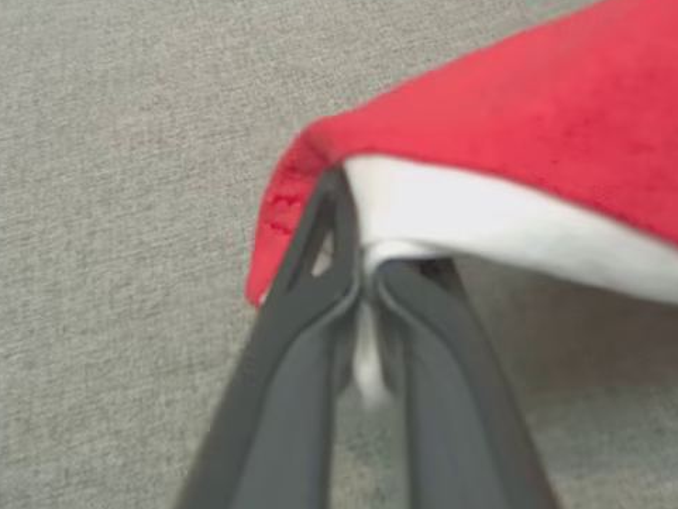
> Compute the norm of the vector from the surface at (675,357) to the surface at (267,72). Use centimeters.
I'd say 13 cm.
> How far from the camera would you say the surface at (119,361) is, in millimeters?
About 157 mm.
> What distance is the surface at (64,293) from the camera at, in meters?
0.17 m from the camera.
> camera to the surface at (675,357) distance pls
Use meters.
0.14 m, roughly.
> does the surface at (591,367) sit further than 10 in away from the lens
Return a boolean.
False
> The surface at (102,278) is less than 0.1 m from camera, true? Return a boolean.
False
